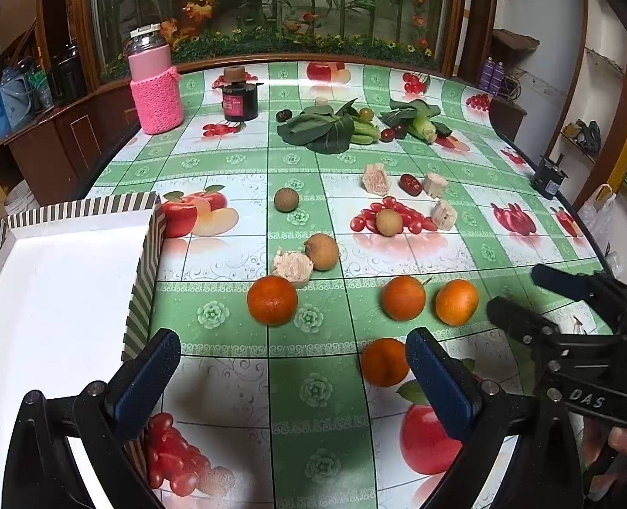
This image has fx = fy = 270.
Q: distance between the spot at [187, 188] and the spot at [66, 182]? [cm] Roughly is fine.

135 cm.

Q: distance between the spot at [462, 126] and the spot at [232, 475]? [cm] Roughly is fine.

67 cm.

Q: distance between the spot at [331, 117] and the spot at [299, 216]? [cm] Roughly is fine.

18 cm.

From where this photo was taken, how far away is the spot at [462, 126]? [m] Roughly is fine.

0.48 m.

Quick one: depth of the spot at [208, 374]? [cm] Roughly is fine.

15 cm.

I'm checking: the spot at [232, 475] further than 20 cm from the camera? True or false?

False.

